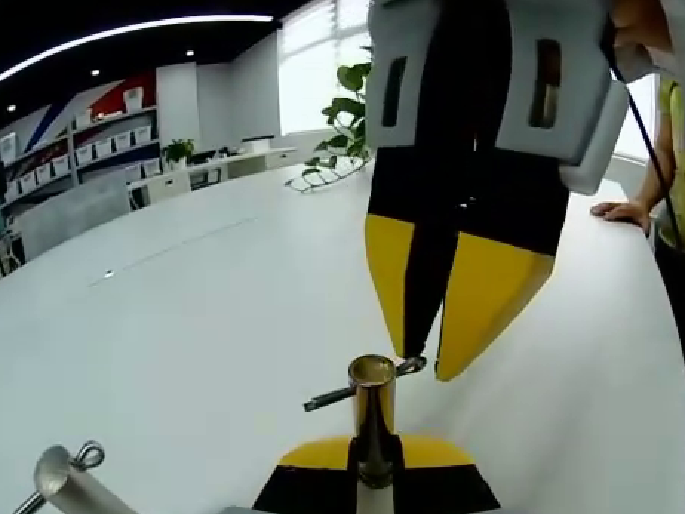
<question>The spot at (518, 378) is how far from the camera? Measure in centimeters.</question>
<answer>14.5 centimeters</answer>
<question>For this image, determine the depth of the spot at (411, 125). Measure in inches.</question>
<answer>3.4 inches</answer>
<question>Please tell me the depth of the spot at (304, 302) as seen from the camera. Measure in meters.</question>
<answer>0.243 meters</answer>
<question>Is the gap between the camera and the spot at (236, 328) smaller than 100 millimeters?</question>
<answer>nope</answer>
